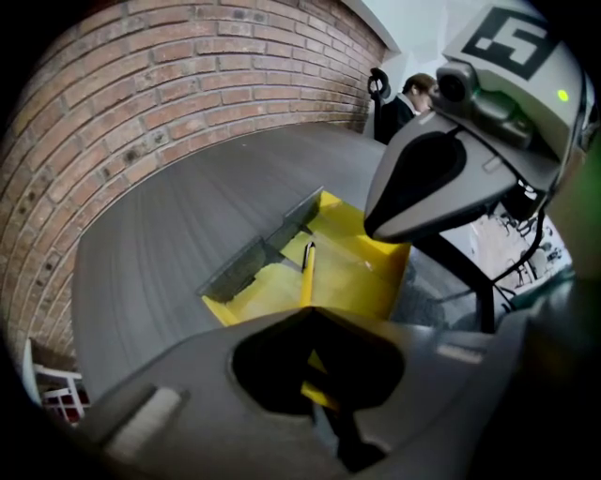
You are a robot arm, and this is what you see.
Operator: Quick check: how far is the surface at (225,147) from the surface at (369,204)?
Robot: 0.479 m.
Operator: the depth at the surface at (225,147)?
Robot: 0.370 m.
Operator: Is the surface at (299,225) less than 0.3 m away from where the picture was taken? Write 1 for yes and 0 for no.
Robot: 1
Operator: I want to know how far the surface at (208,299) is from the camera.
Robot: 0.105 m.
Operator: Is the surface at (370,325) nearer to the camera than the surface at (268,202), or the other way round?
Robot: The surface at (370,325).
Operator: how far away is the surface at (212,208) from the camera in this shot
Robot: 0.222 m.
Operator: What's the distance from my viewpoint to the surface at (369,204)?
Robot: 0.107 m.
